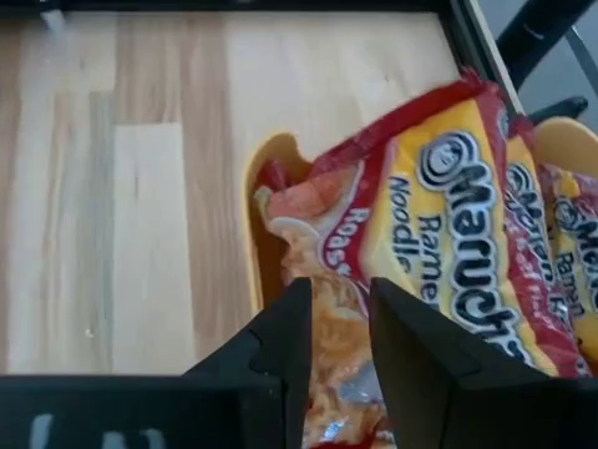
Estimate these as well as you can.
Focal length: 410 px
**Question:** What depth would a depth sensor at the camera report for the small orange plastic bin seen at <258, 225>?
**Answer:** From the viewpoint of this photo, the small orange plastic bin seen at <258, 225> is 0.177 meters away.

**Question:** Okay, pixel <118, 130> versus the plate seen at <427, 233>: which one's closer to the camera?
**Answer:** The camera can't see the plate from here.

